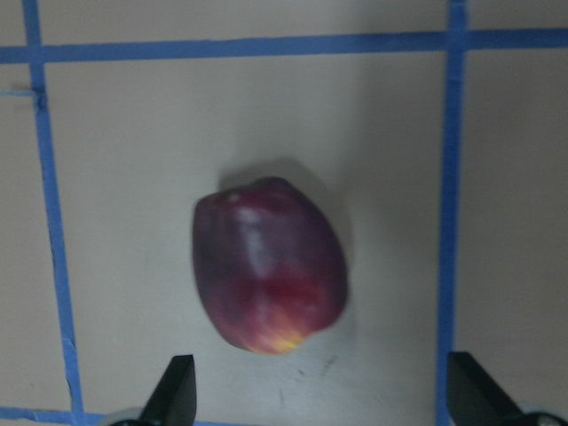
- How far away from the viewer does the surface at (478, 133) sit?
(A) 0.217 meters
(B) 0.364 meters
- (A) 0.217 meters
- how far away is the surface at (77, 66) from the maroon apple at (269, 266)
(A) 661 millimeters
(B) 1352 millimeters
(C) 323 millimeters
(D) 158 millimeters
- (D) 158 millimeters
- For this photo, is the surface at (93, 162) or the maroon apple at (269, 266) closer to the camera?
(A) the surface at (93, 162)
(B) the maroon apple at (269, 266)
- (B) the maroon apple at (269, 266)
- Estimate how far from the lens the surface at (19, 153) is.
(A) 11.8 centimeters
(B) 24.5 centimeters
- (B) 24.5 centimeters
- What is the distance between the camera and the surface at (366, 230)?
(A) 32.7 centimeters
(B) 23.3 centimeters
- (B) 23.3 centimeters
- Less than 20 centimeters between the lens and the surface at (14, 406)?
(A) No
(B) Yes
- (A) No
